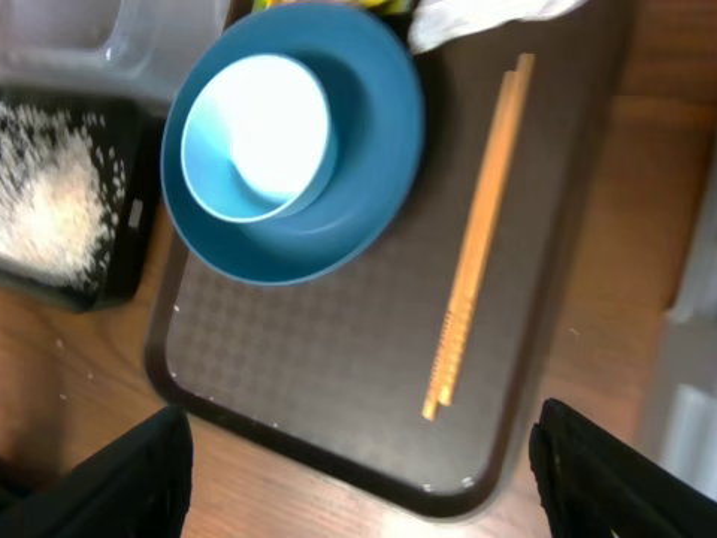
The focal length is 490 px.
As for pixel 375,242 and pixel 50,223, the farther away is pixel 50,223.
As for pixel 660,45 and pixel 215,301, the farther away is pixel 215,301.
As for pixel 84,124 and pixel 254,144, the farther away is pixel 84,124.
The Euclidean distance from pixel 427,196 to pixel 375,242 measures 2 in.
